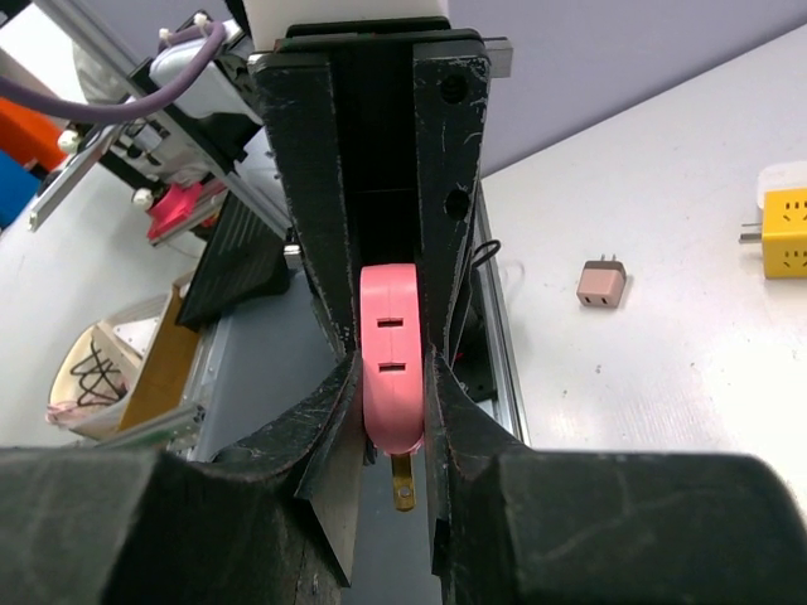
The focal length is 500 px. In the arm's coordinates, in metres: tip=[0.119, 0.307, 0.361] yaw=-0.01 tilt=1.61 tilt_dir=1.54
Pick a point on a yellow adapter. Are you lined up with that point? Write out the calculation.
Yellow adapter: at (788, 233)
Going straight down, the gripper lands at: (395, 361)
Gap right in the image ≈ 0.201 m
Gap up in the image ≈ 0.238 m
Image right, in the arm's axes = (cos(yaw), sin(yaw)) = (cos(-0.01), sin(-0.01)) = (1.000, -0.010)
Image up, in the arm's axes = (-sin(yaw), cos(yaw)) = (0.010, 1.000)
Move = gap right · image right + gap up · image up = 0.201 · (1.000, -0.010) + 0.238 · (0.010, 1.000) = (0.203, 0.236) m
Target = tip + move = (0.119, 0.307) + (0.203, 0.236) = (0.322, 0.543) m
Length of the move = √(0.203² + 0.236²) = 0.311 m
Lined up (within 0.02 m)? 0.311 ≥ 0.02, so no
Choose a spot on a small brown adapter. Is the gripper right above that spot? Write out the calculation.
Small brown adapter: at (603, 284)
Going straight down, the gripper lands at: (395, 361)
Gap right in the image ≈ 0.044 m
Gap up in the image ≈ 0.282 m
Image right, in the arm's axes = (cos(yaw), sin(yaw)) = (cos(-0.01), sin(-0.01)) = (1.000, -0.010)
Image up, in the arm's axes = (-sin(yaw), cos(yaw)) = (0.010, 1.000)
Move = gap right · image right + gap up · image up = 0.044 · (1.000, -0.010) + 0.282 · (0.010, 1.000) = (0.047, 0.282) m
Target = tip + move = (0.119, 0.307) + (0.047, 0.282) = (0.166, 0.589) m
Length of the move = √(0.047² + 0.282²) = 0.286 m
Lined up (within 0.02 m)? 0.286 ≥ 0.02, so no
